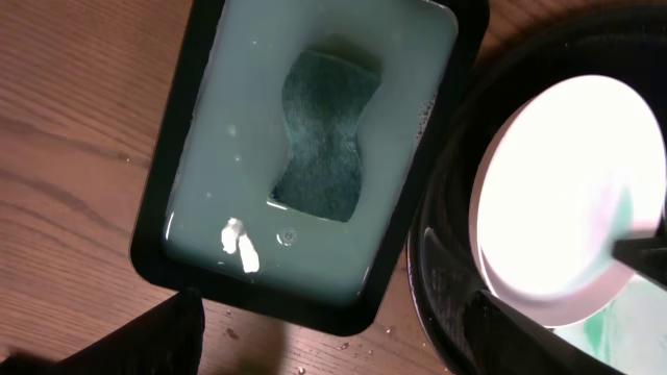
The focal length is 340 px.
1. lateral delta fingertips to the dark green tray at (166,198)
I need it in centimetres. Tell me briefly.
For the dark green tray at (166,198): 13.4 cm left.
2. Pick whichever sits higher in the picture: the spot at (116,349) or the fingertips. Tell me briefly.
In the picture, the fingertips appear higher than the spot at (116,349).
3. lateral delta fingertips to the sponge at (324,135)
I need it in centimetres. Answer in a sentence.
My estimate is 0.8 cm left.
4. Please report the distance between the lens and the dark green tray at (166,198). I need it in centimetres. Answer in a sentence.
It's roughly 26.7 cm from the lens.
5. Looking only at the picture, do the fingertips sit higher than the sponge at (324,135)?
Nope.
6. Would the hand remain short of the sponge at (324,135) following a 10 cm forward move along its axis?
Yep.
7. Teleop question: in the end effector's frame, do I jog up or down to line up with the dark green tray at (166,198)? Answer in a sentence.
For pointing at the dark green tray at (166,198), the required vertical shift in the gripper's frame is down.
